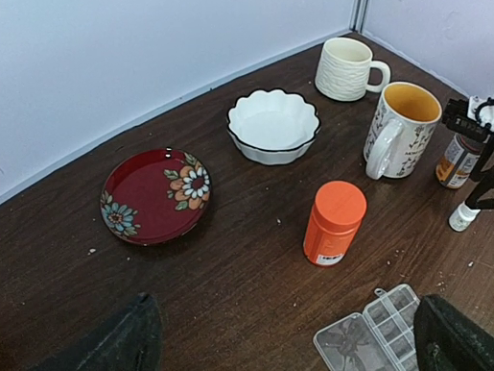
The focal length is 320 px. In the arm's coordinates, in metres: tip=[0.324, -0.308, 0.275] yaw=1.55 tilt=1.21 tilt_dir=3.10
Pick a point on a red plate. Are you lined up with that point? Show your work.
Red plate: at (154, 197)
Where the gripper would land, going straight down: below the image
Offset right in the image ≈ -0.171 m
Offset up in the image ≈ 0.216 m
Image right, in the arm's axes = (cos(yaw), sin(yaw)) = (cos(1.55), sin(1.55)) = (0.021, 1.000)
Image up, in the arm's axes = (-sin(yaw), cos(yaw)) = (-1.000, 0.021)
Move = offset right × image right + offset up × image up = -0.171 × (0.021, 1.000) + 0.216 × (-1.000, 0.021) = (-0.220, -0.166) m
Goal = tip + move = (0.324, -0.308) + (-0.220, -0.166) = (0.104, -0.474) m
Distance to move = √((-0.220)² + (-0.166)²) = 0.276 m
Lined up (within 0.02 m)? 0.276 ≥ 0.02, so no
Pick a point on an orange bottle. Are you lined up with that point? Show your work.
Orange bottle: at (340, 207)
Where the gripper would land, going straight down: below the image
Offset right in the image ≈ 0.057 m
Offset up in the image ≈ 0.149 m
Image right, in the arm's axes = (cos(yaw), sin(yaw)) = (cos(1.55), sin(1.55)) = (0.021, 1.000)
Image up, in the arm's axes = (-sin(yaw), cos(yaw)) = (-1.000, 0.021)
Move = offset right × image right + offset up × image up = 0.057 × (0.021, 1.000) + 0.149 × (-1.000, 0.021) = (-0.148, 0.060) m
Goal = tip + move = (0.324, -0.308) + (-0.148, 0.060) = (0.176, -0.248) m
Distance to move = √((-0.148)² + 0.060²) = 0.160 m
Lined up (within 0.02 m)? 0.160 ≥ 0.02, so no
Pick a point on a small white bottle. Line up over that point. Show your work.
Small white bottle: at (455, 221)
Where the gripper would land, going straight down: below the image
Offset right in the image ≈ 0.246 m
Offset up in the image ≈ 0.189 m
Image right, in the arm's axes = (cos(yaw), sin(yaw)) = (cos(1.55), sin(1.55)) = (0.021, 1.000)
Image up, in the arm's axes = (-sin(yaw), cos(yaw)) = (-1.000, 0.021)
Move = offset right × image right + offset up × image up = 0.246 × (0.021, 1.000) + 0.189 × (-1.000, 0.021) = (-0.184, 0.250) m
Goal = tip + move = (0.324, -0.308) + (-0.184, 0.250) = (0.140, -0.058) m
Distance to move = √((-0.184)² + 0.250²) = 0.310 m
Lined up already (within 0.02 m)? 0.310 ≥ 0.02, so no
